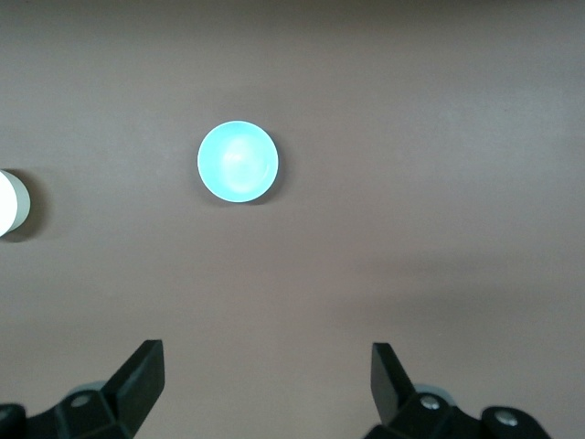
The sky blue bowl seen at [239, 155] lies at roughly 564 mm from the camera.
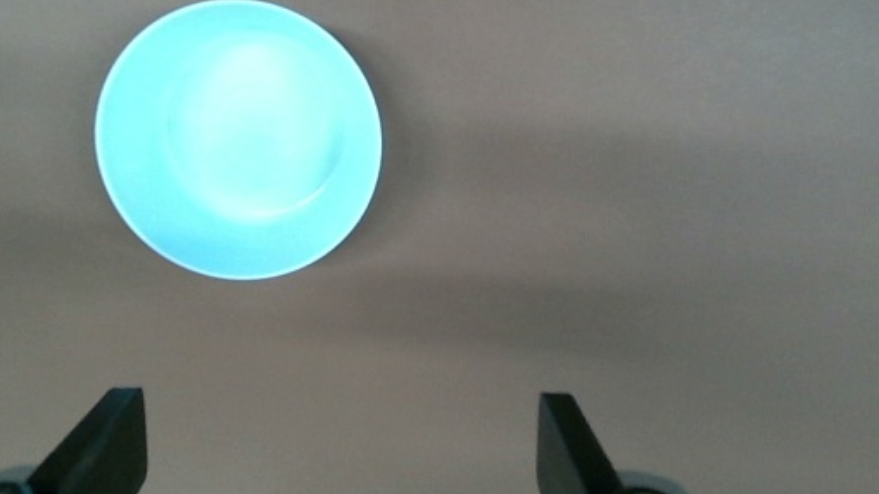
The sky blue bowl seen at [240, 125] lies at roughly 318 mm from the camera.
